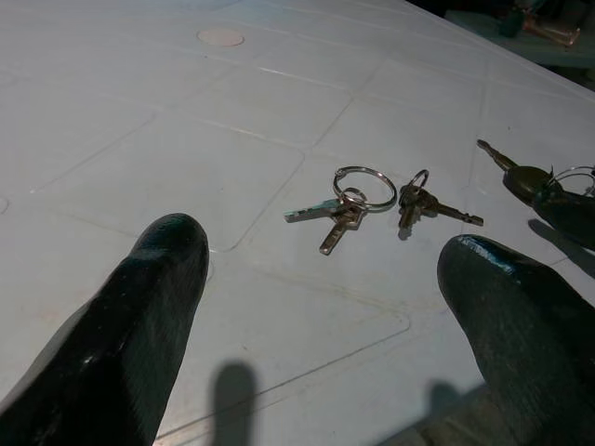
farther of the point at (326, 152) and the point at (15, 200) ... point at (326, 152)
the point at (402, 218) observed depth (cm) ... 22.3
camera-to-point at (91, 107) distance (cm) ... 28.0
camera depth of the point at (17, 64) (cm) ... 31.5
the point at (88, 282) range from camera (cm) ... 17.6
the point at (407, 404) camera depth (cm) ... 15.2
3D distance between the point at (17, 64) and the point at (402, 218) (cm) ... 33.8
